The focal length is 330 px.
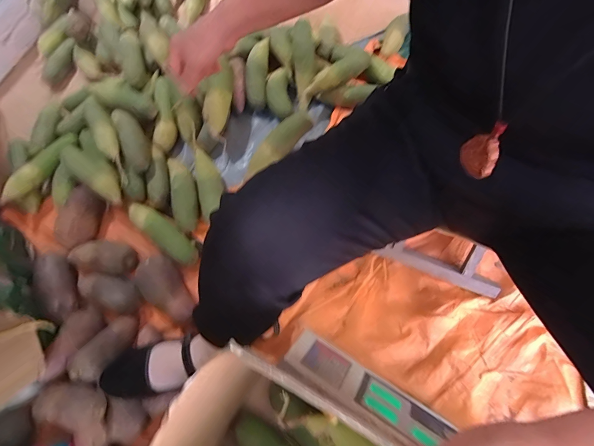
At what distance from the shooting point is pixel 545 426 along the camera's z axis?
24.3 centimetres

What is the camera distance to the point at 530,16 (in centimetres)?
20.0

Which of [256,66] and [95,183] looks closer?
[95,183]

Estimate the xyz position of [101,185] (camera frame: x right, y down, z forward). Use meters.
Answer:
(-0.444, -0.085, 0.746)

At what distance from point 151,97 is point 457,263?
2.826ft

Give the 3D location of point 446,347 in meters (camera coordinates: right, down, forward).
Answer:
(0.280, 0.233, 0.616)

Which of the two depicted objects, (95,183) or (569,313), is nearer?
(569,313)

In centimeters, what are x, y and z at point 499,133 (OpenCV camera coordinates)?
(16.3, -7.2, 26.5)

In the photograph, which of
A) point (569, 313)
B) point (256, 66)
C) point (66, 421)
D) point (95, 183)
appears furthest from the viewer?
point (256, 66)

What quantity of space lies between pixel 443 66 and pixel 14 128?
1219 mm

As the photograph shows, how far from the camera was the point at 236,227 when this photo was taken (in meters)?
0.282

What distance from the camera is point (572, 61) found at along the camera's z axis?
0.649ft

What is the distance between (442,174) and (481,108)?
0.262 feet

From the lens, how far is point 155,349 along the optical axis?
1.841ft

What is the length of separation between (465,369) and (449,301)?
0.120m

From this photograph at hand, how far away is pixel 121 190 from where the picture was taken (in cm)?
76.9

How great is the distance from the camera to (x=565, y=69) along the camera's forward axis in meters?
0.203

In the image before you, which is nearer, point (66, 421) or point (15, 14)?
point (66, 421)

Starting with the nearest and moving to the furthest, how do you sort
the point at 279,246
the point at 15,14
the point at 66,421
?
1. the point at 279,246
2. the point at 66,421
3. the point at 15,14

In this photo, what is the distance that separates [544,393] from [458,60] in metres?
0.586

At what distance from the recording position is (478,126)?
356 mm

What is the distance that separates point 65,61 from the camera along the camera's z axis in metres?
1.032

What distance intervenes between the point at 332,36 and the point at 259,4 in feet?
2.011
